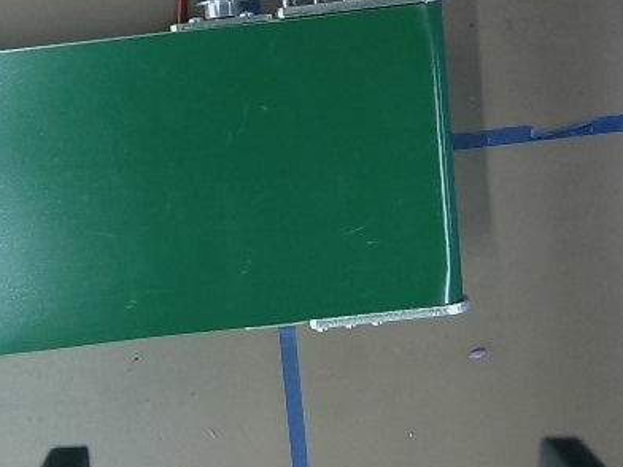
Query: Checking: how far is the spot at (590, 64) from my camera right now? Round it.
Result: Around 43 centimeters.
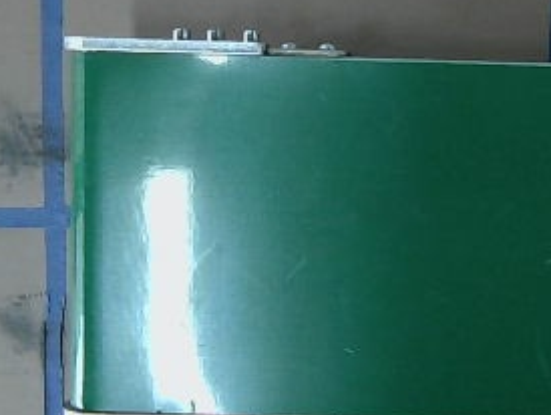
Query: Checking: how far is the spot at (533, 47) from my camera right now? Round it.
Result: Around 43 centimeters.
